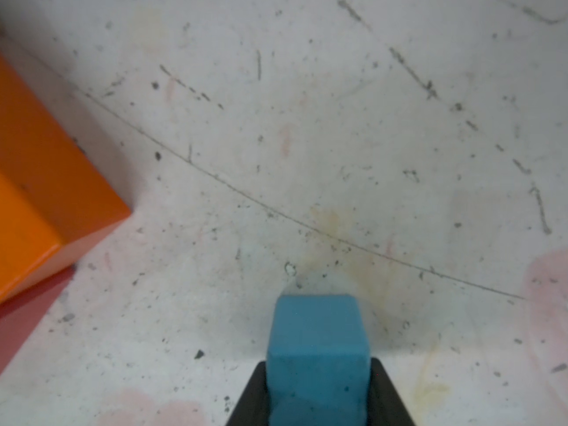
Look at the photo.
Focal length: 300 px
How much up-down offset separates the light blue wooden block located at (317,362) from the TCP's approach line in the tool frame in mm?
19 mm up.
